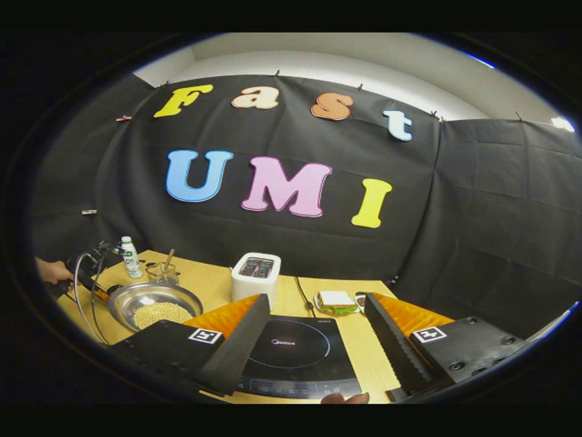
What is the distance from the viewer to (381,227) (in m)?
0.82

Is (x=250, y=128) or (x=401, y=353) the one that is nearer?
(x=401, y=353)

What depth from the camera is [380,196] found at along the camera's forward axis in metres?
0.79

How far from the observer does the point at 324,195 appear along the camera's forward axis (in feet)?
2.58

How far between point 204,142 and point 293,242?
713 millimetres

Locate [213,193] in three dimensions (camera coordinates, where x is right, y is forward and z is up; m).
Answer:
(-0.363, 0.782, 0.133)

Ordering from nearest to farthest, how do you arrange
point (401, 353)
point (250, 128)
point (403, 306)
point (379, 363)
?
point (401, 353) → point (403, 306) → point (379, 363) → point (250, 128)

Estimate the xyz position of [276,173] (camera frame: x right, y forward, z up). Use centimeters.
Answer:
(-6.7, 76.6, 21.7)

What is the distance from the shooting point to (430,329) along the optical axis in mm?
53

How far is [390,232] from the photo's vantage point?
32.45 inches

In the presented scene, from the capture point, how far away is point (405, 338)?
58mm

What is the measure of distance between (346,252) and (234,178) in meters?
0.65

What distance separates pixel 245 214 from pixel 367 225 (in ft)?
1.83

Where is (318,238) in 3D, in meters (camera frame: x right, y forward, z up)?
(0.123, 0.820, -0.100)

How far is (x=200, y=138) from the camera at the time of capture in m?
0.74

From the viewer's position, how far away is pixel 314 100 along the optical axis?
0.70 metres

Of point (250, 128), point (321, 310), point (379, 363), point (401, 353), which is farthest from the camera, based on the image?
point (250, 128)

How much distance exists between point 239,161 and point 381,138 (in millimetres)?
687

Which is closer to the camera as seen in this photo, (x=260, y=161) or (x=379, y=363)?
(x=379, y=363)

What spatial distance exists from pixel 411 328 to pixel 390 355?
0.02 meters

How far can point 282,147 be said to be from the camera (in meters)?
0.75

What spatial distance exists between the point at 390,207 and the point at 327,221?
12.97 inches

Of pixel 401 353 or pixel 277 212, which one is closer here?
pixel 401 353
